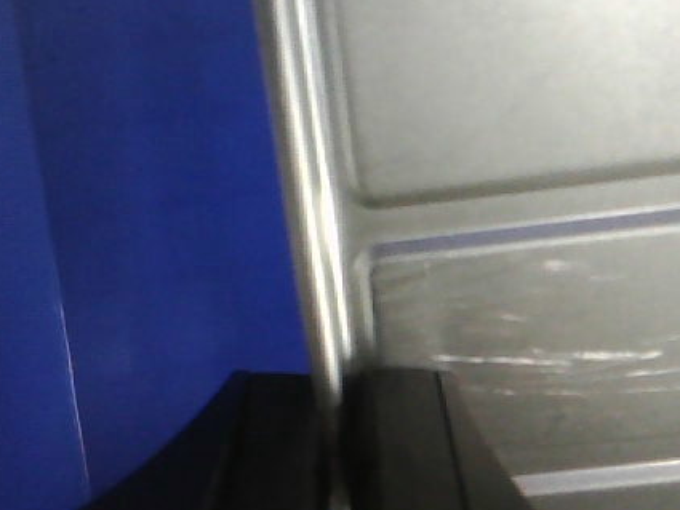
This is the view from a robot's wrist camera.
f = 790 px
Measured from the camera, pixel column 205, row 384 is eleven inches away.
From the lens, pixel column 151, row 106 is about eleven inches away.
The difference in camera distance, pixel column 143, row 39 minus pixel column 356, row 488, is seven inches.
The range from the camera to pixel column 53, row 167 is eleven inches.
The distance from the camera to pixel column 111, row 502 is three inches.
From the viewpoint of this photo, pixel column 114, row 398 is eleven inches away.
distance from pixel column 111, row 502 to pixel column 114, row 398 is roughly eight inches
